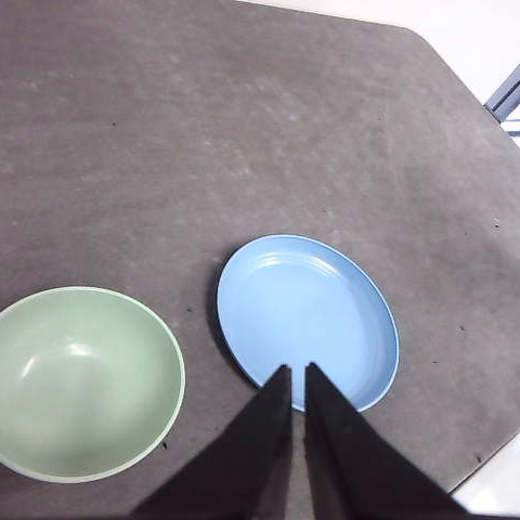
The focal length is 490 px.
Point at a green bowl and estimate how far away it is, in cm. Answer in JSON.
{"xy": [73, 378], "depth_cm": 38.4}
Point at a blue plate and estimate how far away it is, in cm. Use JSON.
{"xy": [297, 303], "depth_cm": 51.5}
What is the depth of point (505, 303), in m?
0.696
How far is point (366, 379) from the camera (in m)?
0.490
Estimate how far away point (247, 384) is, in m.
0.442
